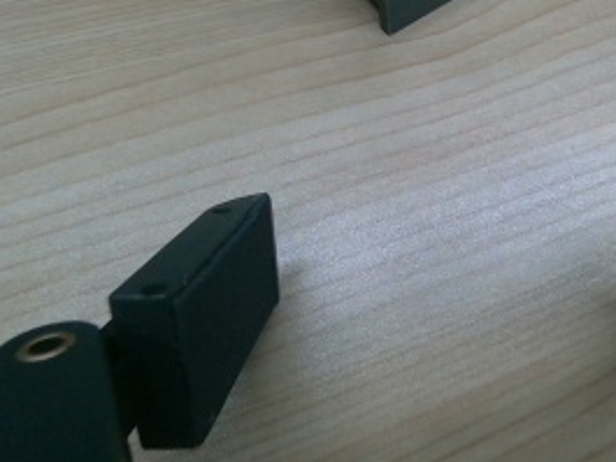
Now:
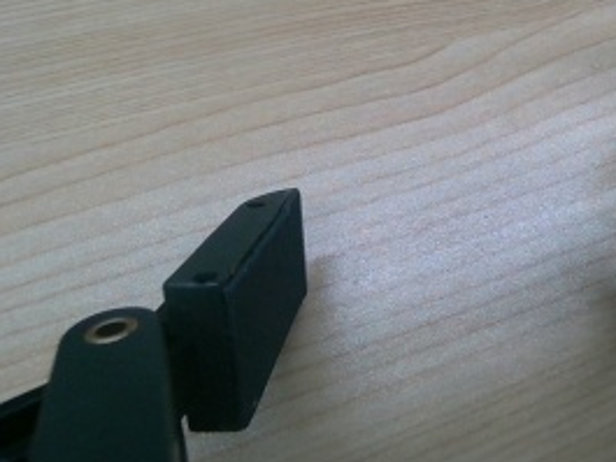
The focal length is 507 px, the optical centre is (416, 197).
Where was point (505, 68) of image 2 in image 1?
[507, 17]
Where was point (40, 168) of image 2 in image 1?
[63, 106]
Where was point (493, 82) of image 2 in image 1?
[497, 30]
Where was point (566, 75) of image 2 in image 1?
[564, 24]
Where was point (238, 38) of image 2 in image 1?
out of view
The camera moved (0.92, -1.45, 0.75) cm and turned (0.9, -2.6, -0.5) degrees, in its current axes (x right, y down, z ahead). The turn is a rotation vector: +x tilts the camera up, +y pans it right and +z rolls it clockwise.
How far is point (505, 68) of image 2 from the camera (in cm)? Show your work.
Same point in image 1: (507, 17)
Lens distortion: small
Without the rotation = (507, 17) rotated by (-0.9, 2.6, 0.5) degrees = (532, 25)
Shift in y = 25 − 68 = -43 px
Pixels from centre = 25 − 197 = -172 px
Depth = (focal length × move down − pixels from centre × move ahead) ÷ shift = (507 × (-1.45) − (-172) × 0.75) ÷ (-43) = (-735.15 − (-129)) ÷ (-43) = -606.15 ÷ (-43) = 14.1 cm
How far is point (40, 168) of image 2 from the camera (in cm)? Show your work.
Same point in image 1: (63, 106)
Lens distortion: small
Without the rotation = (63, 106) rotated by (-0.9, 2.6, 0.5) degrees = (98, 114)
Shift in x = 98 − 40 = 58 px
Pixels from centre = 98 − 416 = -318 px
Depth = (focal length × move right − pixels from centre × move ahead) ÷ shift = (507 × 0.92 − (-318) × 0.75) ÷ 58 = (466.44 − (-238.5)) ÷ 58 = 704.94 ÷ 58 = 12.2 cm
